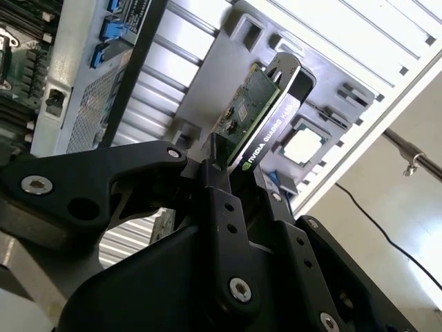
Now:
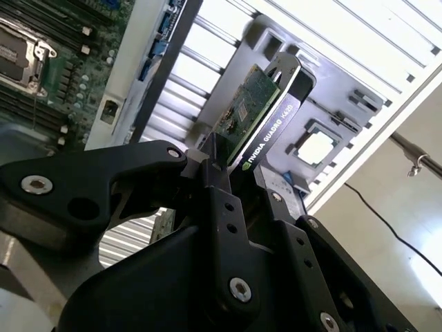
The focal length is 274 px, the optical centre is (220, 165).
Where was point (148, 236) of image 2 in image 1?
[129, 240]
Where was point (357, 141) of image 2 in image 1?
[347, 138]
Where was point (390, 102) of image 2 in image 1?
[382, 97]
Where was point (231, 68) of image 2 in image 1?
[209, 60]
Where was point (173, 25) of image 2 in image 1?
[143, 11]
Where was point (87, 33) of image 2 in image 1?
[47, 19]
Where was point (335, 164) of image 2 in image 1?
[324, 163]
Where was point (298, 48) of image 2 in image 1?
[280, 37]
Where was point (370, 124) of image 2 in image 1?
[361, 121]
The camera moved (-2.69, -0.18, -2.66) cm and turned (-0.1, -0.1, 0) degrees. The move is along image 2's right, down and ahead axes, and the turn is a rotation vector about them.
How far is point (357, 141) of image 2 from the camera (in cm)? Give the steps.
Match in image 1: (347, 138)
Lens distortion: small
With the camera's turn undone = (347, 138) rotated by (0.1, 0.1, 0) degrees = (348, 137)
Disparity in x = 348 - 357 = -9 px, too small to triangulate
Depth by eye: about 42.1 cm
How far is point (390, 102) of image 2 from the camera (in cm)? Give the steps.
Match in image 1: (382, 97)
Lens distortion: small
With the camera's turn undone = (382, 97) rotated by (0.1, 0.1, 0) degrees = (383, 96)
Disparity in x = 383 - 390 = -7 px, too small to triangulate
Depth by eye: about 39.1 cm
